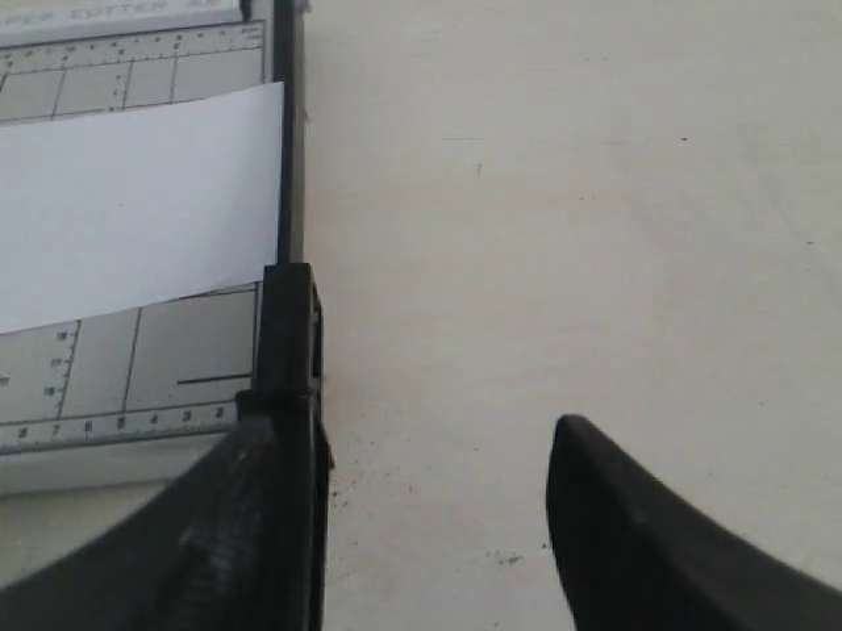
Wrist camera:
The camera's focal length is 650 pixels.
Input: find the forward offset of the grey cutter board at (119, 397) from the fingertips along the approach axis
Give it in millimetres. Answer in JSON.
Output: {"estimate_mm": 78}
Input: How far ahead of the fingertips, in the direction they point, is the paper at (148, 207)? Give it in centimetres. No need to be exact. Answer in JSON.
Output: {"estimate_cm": 14}
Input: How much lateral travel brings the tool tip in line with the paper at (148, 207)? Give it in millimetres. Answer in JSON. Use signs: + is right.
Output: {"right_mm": -99}
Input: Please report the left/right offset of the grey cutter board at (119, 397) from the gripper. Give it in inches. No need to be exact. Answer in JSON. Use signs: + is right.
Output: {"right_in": -4}
